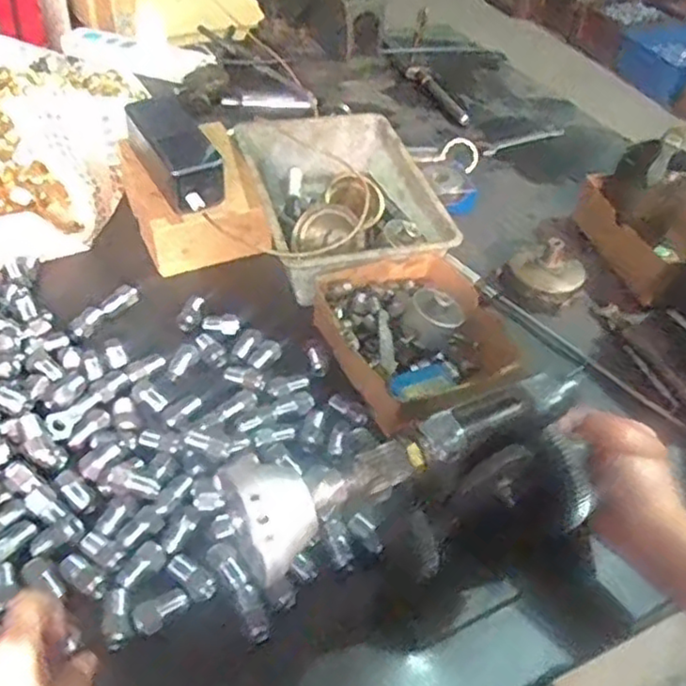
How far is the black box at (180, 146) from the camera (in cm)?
67.3
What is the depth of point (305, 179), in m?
0.681
